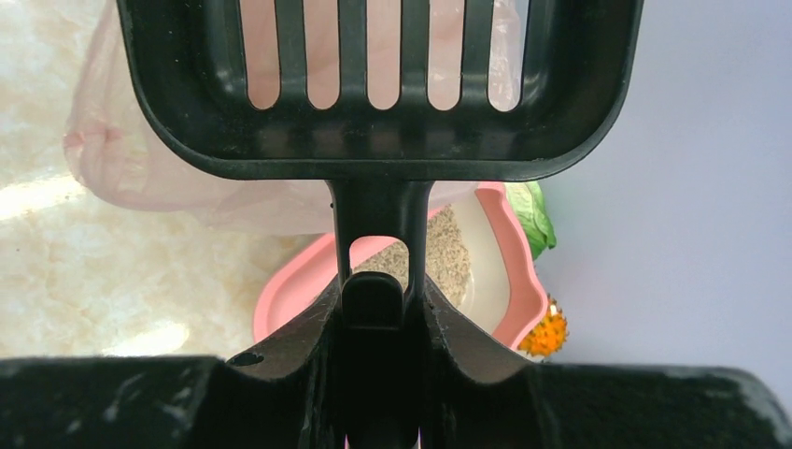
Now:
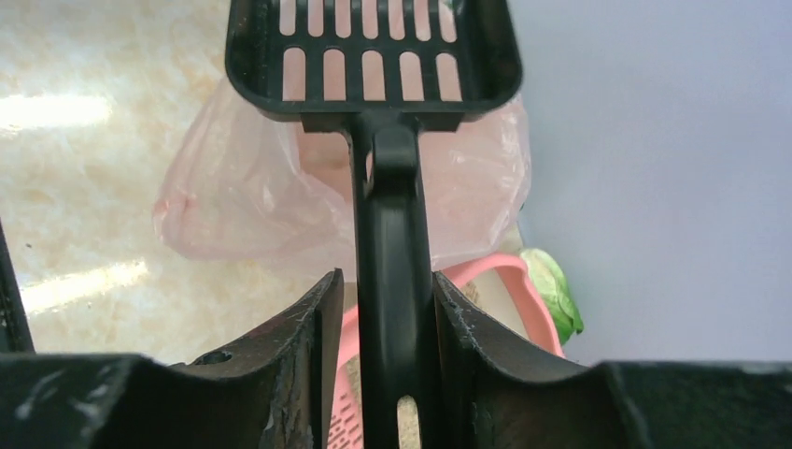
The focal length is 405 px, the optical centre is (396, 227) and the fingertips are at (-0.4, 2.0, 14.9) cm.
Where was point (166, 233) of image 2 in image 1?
[85, 174]
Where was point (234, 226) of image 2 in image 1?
[169, 164]
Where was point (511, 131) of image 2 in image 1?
[499, 42]
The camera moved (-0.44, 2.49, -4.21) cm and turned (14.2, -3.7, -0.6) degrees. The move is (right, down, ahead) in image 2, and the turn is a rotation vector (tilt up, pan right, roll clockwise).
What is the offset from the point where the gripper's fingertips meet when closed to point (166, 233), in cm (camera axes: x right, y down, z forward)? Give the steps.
Same point in image 1: (85, 174)
Lens distortion: small
With the camera's turn undone = (85, 174) rotated by (-14.2, 3.7, 0.6) degrees = (125, 272)
Shift in x = 125 − 166 = -41 px
Pixels from centre = 125 − 396 = -271 px
Depth = (focal length × move right − pixels from centre × move ahead) / shift = (405 × (-0.44) − (-271) × (-4.21)) / (-41) = (-178.2 − 1140.91) / (-41) = -1319.11 / (-41) = 32.2 cm
Right of the camera = (x − centre x) × depth / focal length = (166 − 396) × 32.2 / 405 = -18.3 cm
Down from the camera = (y − centre y) × depth / focal length = (233 − 227) × 32.2 / 405 = 0.5 cm
Offset = (right, down, depth) − fingertips = (-18.3, 0.5, 32.2) − (-0.4, 2.0, 14.9) = (-17.9, -1.5, 17.3) cm
If I closed now, would that point be between the fingertips? no
